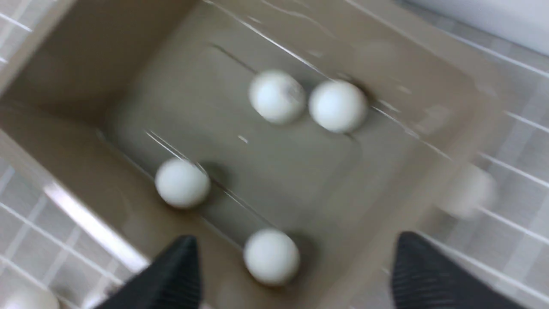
In the real scene, the surface at (186, 36) and the balls at (276, 96) are separated by 0.125 m, point to point.
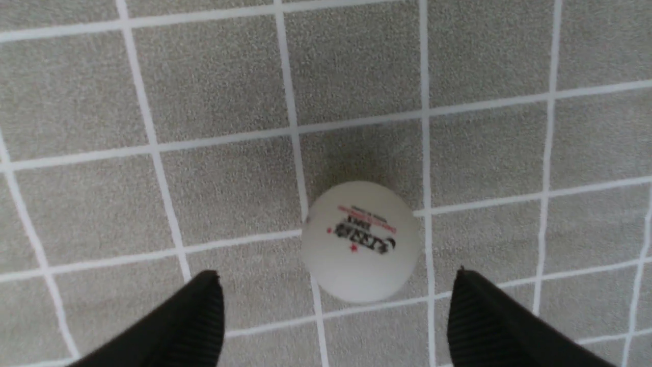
In the real scene, the logo-printed ball at (361, 242) and the surface at (554, 247) are separated by 0.097 m, point to point.
